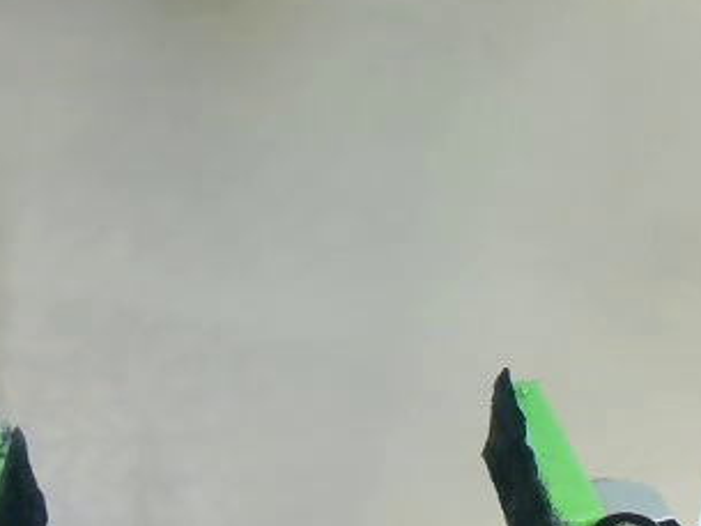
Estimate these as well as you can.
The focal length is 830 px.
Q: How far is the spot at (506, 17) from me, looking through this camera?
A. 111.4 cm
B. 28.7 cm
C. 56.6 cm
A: B.
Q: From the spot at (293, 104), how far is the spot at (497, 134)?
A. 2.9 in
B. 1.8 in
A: A.
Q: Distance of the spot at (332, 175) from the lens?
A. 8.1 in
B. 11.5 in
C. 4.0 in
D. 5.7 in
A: B.
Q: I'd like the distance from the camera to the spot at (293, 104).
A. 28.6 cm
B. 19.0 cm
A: A.
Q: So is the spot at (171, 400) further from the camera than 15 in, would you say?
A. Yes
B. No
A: B.
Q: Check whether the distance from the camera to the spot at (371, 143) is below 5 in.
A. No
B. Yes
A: A.
